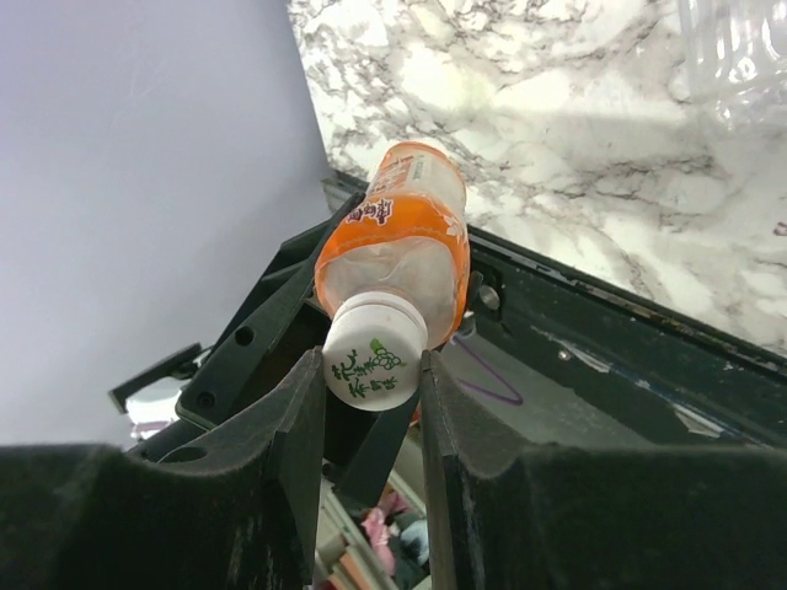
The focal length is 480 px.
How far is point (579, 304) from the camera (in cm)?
43.3
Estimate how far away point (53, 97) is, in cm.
54.4
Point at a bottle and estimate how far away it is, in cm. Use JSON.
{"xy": [391, 269], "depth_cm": 16.7}
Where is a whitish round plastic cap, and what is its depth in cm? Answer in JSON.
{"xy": [375, 343], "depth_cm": 13.3}
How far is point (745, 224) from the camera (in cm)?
28.3
